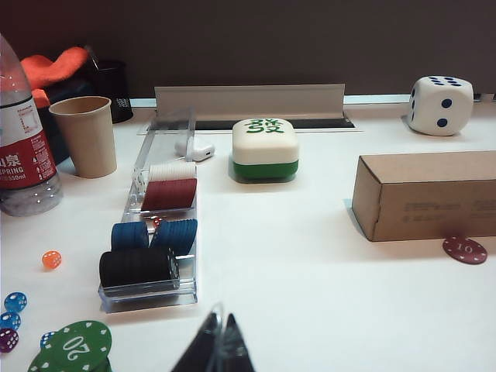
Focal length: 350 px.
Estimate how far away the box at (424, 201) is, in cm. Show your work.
Physical size: about 8.8 cm
Edge pixels: (422, 154), (426, 239)
Size in pixels = sqrt((426 - 422)^2 + (239 - 154)^2) = 85 px
Distance from the camera = focal length * physical size / size in pixels = 350 * 8.8 / 85 = 36.2 cm
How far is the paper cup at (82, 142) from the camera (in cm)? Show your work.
Physical size: about 10.9 cm
Edge pixels: (79, 97), (86, 178)
Size in pixels = sqrt((86 - 79)^2 + (178 - 97)^2) = 81 px
Distance from the camera = focal length * physical size / size in pixels = 350 * 10.9 / 81 = 47.1 cm
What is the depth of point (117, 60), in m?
0.680
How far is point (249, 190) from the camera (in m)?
0.446
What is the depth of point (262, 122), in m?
0.481
